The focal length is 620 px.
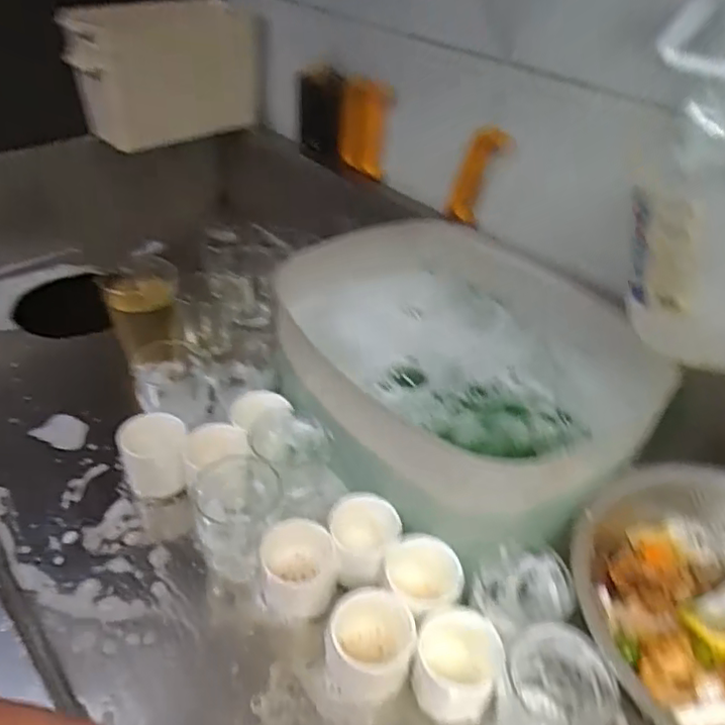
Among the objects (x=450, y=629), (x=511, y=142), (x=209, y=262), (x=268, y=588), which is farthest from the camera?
(x=209, y=262)

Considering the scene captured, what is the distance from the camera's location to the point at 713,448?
2.344 feet

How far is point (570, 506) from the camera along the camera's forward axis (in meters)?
0.569

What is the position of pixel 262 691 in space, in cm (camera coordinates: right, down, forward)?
(-8.3, 27.1, 50.8)

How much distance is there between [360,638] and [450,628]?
0.081 meters

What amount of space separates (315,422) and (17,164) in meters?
0.701

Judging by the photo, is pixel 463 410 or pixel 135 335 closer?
pixel 463 410

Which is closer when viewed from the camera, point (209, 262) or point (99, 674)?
point (99, 674)

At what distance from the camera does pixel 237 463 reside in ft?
1.894

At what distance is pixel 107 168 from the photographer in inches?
37.31

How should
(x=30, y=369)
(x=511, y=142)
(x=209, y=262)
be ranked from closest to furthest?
(x=511, y=142), (x=30, y=369), (x=209, y=262)

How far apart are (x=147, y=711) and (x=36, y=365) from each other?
19.34 inches

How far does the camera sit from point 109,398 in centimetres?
74.6

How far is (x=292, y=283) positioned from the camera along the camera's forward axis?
0.743m

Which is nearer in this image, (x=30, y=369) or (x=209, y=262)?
(x=30, y=369)

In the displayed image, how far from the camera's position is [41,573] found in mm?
574

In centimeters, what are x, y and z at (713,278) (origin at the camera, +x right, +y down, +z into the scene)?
(27.8, -6.7, 48.7)

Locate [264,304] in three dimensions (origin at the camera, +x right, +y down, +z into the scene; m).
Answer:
(-0.147, -0.087, 0.922)

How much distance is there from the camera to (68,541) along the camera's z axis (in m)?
0.602

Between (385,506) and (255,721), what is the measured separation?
0.205m

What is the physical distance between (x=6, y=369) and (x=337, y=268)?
0.456m

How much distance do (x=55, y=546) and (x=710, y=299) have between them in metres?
0.633

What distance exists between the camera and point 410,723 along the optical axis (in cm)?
52.4
